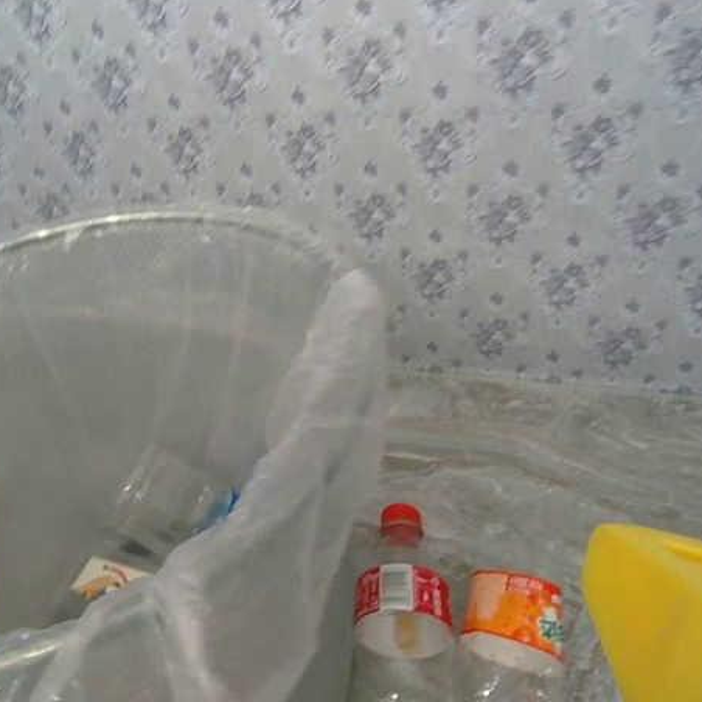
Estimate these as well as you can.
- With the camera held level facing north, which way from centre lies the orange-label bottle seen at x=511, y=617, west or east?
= east
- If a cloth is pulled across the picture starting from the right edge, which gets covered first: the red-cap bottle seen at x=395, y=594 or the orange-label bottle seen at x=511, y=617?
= the orange-label bottle
